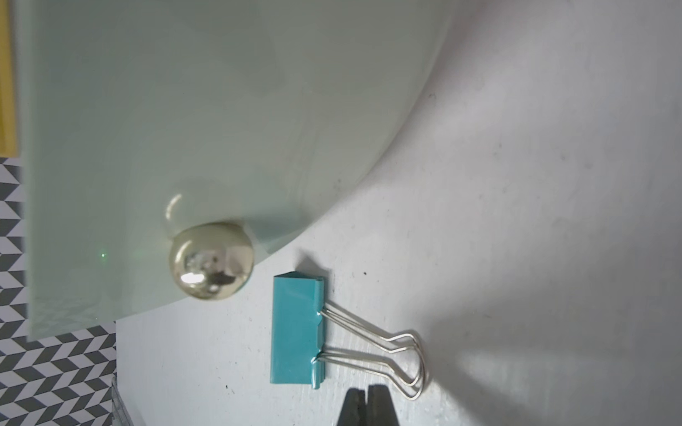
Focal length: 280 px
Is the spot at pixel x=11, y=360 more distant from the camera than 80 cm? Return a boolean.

false

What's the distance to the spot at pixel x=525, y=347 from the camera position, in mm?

around 74 mm

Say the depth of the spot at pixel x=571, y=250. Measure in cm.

around 6.8 cm

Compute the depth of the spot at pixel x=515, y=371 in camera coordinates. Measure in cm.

around 7.5 cm

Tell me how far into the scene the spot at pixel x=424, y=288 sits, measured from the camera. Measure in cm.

around 9.4 cm

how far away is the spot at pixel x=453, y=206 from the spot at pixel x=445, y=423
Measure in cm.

around 6.7 cm

